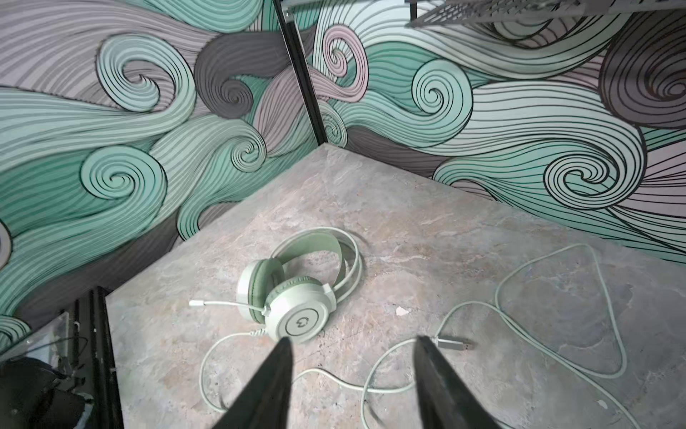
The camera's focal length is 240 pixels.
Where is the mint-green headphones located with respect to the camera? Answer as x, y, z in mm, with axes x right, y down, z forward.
(-81, 123, 349)
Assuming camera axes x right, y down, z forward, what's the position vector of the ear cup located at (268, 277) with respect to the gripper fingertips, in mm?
(-139, 53, 305)
